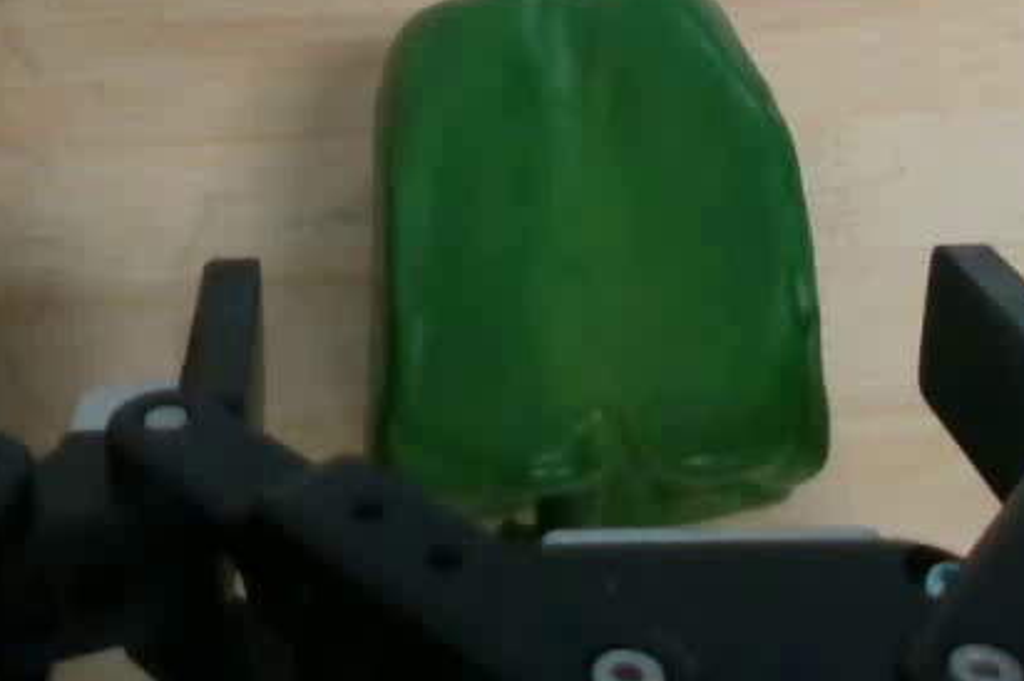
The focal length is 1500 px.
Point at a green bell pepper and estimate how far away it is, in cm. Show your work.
Position in the image: (600, 289)
Opposite edges: (379, 248), (811, 248)
Span in the image = 811 − 379 = 432 px
True span ≈ 5.8 cm
Depth = focal length × true span / span in the image = 1500 × 5.8 / 432 = 20.1 cm
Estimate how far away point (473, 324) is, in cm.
19.9
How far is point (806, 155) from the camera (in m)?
0.269
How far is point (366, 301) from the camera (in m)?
0.258
